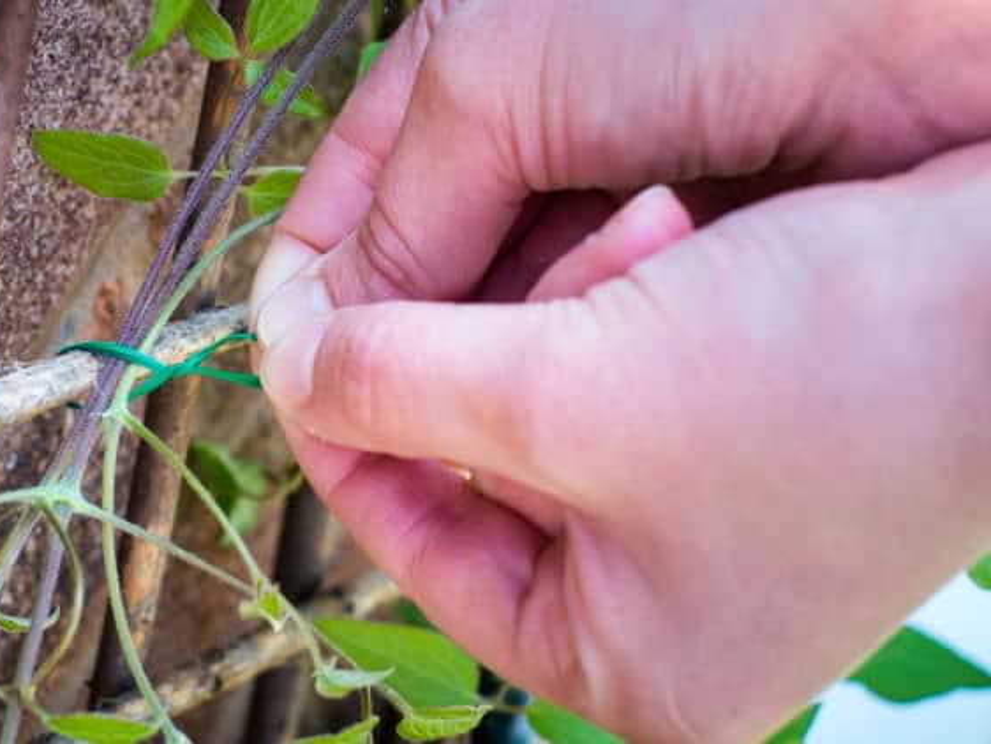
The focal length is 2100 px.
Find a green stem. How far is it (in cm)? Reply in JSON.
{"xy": [194, 485], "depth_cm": 28.3}
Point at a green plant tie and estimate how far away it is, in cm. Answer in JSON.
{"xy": [170, 371], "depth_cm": 28.2}
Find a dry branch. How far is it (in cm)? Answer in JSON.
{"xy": [260, 649], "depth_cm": 36.4}
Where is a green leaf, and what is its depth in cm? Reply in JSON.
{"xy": [408, 660], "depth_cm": 33.1}
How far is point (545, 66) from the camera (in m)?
0.265
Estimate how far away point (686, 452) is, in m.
0.232
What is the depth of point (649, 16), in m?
0.259
